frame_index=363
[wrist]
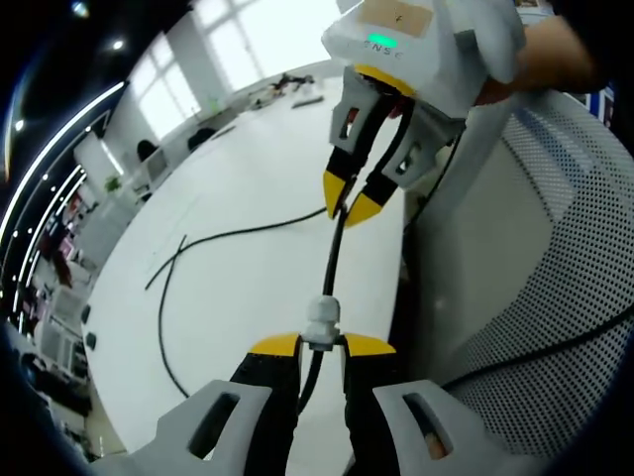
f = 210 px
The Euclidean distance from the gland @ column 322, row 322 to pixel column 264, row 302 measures 17.7cm.
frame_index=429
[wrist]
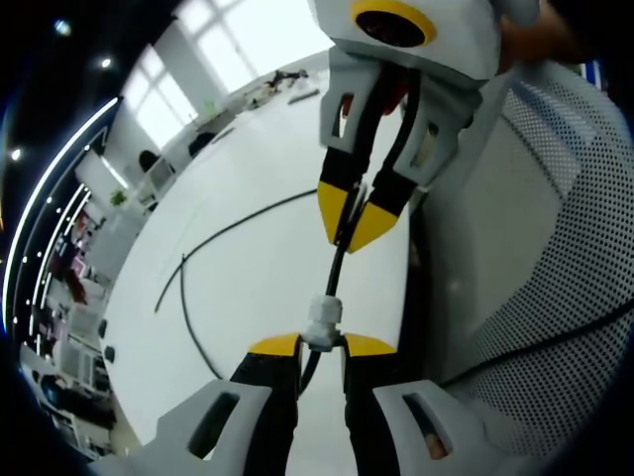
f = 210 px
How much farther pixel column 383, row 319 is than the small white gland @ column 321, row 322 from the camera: 9.9cm.
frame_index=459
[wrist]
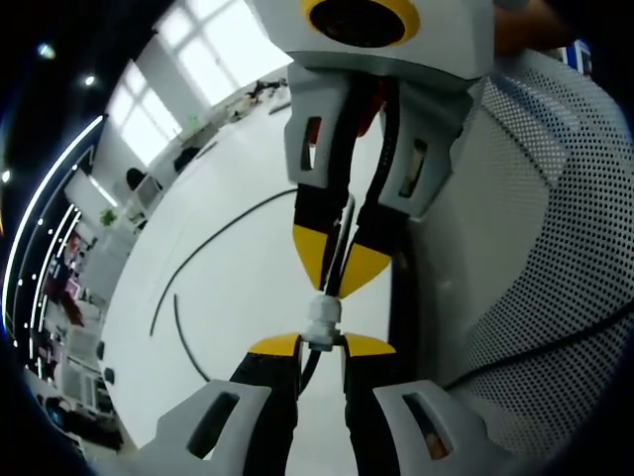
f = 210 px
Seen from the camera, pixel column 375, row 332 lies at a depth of 19.9cm.
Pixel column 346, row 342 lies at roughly 9.2cm from the camera.
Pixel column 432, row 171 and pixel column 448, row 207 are 22.1cm apart.
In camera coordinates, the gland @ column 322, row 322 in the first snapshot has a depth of 11.2cm.
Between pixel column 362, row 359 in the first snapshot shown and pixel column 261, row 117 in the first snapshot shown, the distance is 121.5cm.
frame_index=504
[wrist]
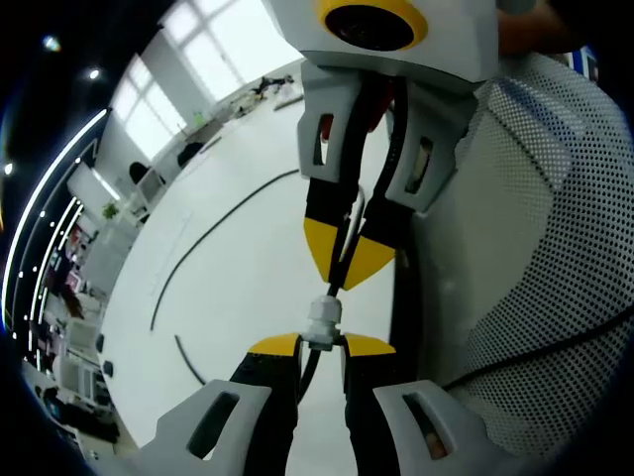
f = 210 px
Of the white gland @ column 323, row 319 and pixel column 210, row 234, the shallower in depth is the white gland @ column 323, row 319.
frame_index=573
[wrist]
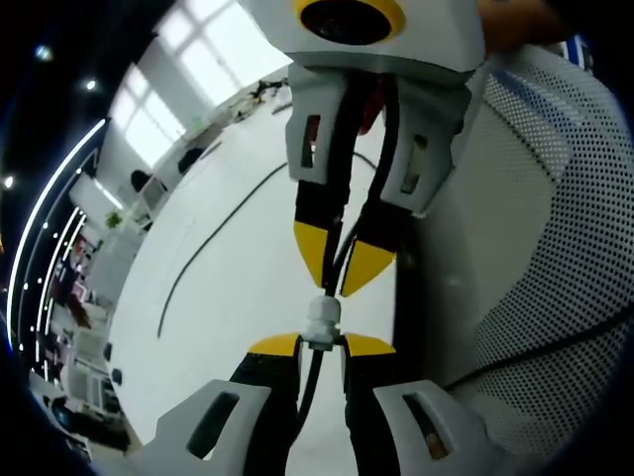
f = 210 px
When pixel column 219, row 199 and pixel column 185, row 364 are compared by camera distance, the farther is pixel column 219, row 199.
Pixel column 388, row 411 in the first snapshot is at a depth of 4.3cm.
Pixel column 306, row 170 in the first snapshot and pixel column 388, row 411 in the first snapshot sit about 45.7cm from each other.
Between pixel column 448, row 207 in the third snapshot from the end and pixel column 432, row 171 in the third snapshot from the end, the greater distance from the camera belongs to pixel column 448, row 207 in the third snapshot from the end.
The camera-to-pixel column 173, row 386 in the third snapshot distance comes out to 23.8cm.
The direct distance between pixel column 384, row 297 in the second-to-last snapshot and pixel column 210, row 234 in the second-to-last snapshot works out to 39.8cm.
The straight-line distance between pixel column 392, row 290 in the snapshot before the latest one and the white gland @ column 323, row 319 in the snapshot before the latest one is 13.8cm.
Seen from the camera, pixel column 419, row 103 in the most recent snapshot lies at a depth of 6.3cm.
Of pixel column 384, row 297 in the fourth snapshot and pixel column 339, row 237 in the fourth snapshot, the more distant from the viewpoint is pixel column 384, row 297 in the fourth snapshot.
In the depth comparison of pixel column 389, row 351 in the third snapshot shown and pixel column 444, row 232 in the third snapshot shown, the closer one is pixel column 389, row 351 in the third snapshot shown.
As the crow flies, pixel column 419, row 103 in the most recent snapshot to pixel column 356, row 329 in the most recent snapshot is 21.1cm.
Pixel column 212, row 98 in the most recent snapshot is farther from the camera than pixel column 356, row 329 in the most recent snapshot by 160.8cm.
